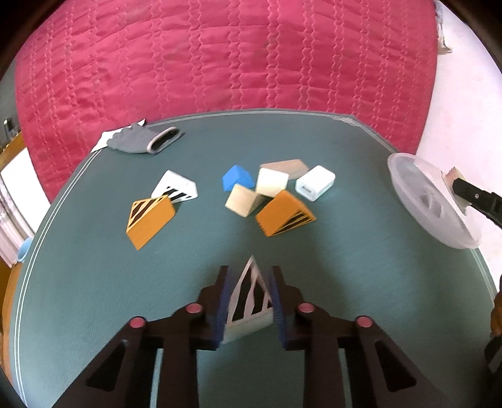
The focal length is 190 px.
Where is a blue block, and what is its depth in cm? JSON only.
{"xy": [236, 176], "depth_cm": 22.4}
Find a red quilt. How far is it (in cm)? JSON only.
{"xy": [319, 71], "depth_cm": 41.7}
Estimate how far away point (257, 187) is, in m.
0.20
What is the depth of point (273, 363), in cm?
10.8
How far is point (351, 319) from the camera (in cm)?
12.7
